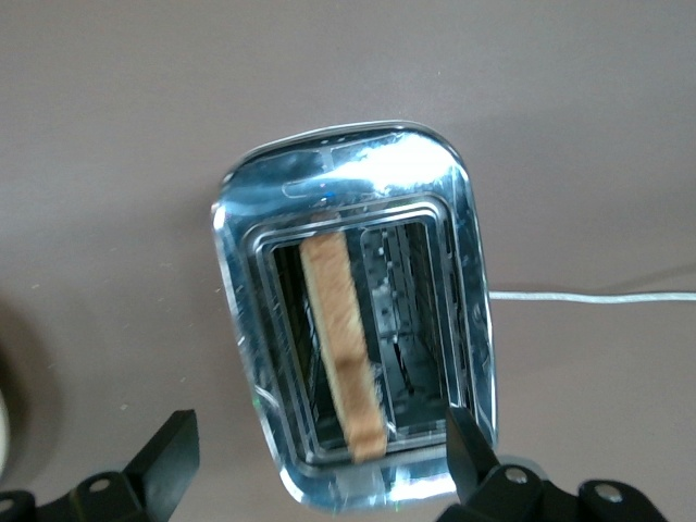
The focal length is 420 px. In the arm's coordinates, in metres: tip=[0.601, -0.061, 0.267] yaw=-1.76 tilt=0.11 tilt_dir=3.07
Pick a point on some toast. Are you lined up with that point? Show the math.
Toast: pixel (343, 347)
Where the gripper would land: (328, 337)
Offset right in the picture ≈ 0.008 m
Offset up in the picture ≈ -0.007 m
Picture right, in the arm's axes = (cos(yaw), sin(yaw)) = (cos(-1.76), sin(-1.76)) = (-0.188, -0.982)
Picture up, in the arm's axes = (-sin(yaw), cos(yaw)) = (0.982, -0.188)
Move = offset right * picture right + offset up * picture up = 0.008 * (-0.188, -0.982) + (-0.007) * (0.982, -0.188) = (-0.008, -0.007) m
New position = tip + move = (0.601, -0.061) + (-0.008, -0.007) = (0.593, -0.068) m
Length of the move = sqrt((-0.008)^2 + (-0.007)^2) = 0.011 m
Lined up (within 0.02 m)? 0.011 < 0.02, so yes
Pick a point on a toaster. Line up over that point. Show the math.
Toaster: pixel (467, 250)
Where the gripper would land: (328, 337)
Offset right in the picture ≈ 0.081 m
Offset up in the picture ≈ 0.047 m
Picture right, in the arm's axes = (cos(yaw), sin(yaw)) = (cos(-1.76), sin(-1.76)) = (-0.188, -0.982)
Picture up, in the arm's axes = (-sin(yaw), cos(yaw)) = (0.982, -0.188)
Move = offset right * picture right + offset up * picture up = 0.081 * (-0.188, -0.982) + 0.047 * (0.982, -0.188) = (0.031, -0.088) m
New position = tip + move = (0.601, -0.061) + (0.031, -0.088) = (0.632, -0.149) m
Length of the move = sqrt(0.031^2 + (-0.088)^2) = 0.093 m
Already lined up (within 0.02 m)? 0.093 >= 0.02, so no
